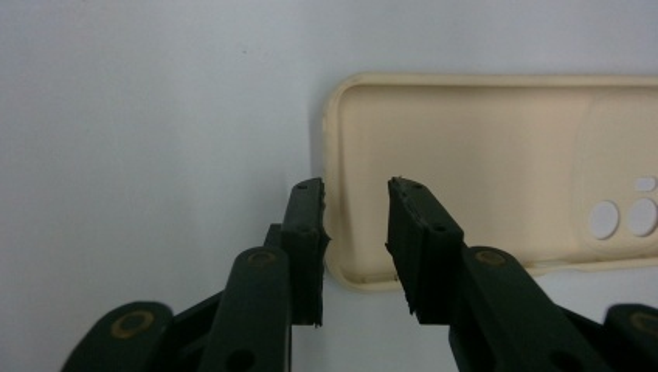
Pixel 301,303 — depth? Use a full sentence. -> The estimated depth of pixel 301,303 from the camera is 7.1 centimeters.
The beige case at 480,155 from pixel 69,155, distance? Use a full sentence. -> In the real scene, the beige case at 480,155 and pixel 69,155 are separated by 15.2 centimeters, point to point.
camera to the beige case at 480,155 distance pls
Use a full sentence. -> The z-distance from the camera to the beige case at 480,155 is 13.8 centimeters.
